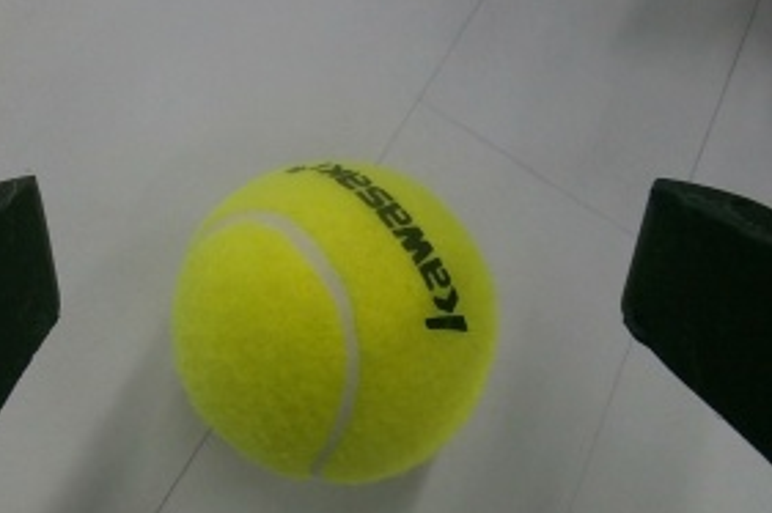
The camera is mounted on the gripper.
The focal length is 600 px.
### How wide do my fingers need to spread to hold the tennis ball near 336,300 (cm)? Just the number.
6.0

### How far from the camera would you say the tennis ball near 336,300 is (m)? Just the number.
0.096

